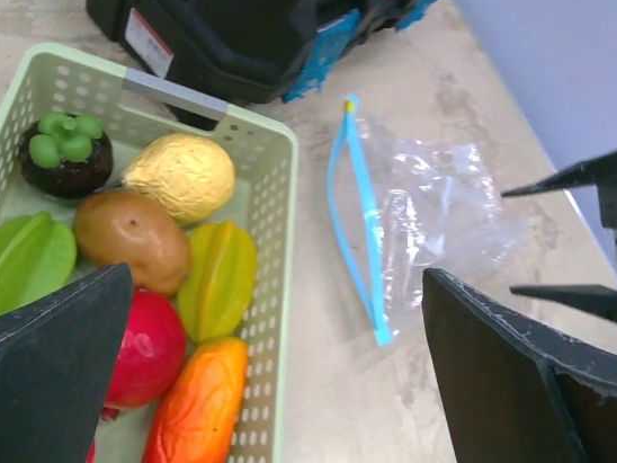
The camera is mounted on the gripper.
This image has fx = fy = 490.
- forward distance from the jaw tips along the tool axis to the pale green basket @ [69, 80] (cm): 21.9
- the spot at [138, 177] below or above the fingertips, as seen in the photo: above
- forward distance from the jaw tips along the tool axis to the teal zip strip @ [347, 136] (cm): 30.2
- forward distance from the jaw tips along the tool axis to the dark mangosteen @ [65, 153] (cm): 15.9
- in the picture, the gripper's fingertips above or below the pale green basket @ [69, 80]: below
